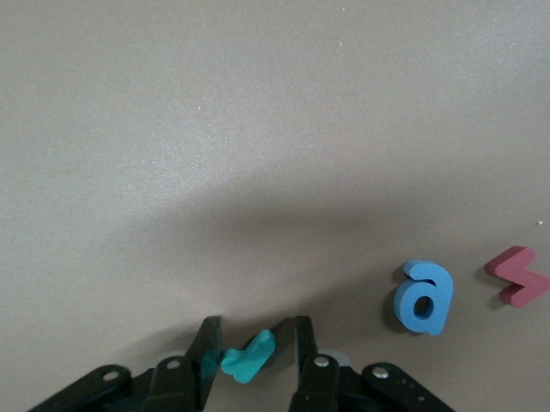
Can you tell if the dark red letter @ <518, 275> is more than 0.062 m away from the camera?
yes
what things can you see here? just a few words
three colorful letter shapes and a black gripper
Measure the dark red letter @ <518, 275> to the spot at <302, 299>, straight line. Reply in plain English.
Roughly 0.102 m in a straight line.
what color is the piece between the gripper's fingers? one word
teal
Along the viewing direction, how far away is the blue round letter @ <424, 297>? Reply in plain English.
Roughly 0.159 m from the viewpoint.
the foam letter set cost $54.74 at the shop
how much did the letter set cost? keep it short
$54.74
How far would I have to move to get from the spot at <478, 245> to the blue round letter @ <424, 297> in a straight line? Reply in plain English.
About 0.037 m apart.
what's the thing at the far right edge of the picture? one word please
letter
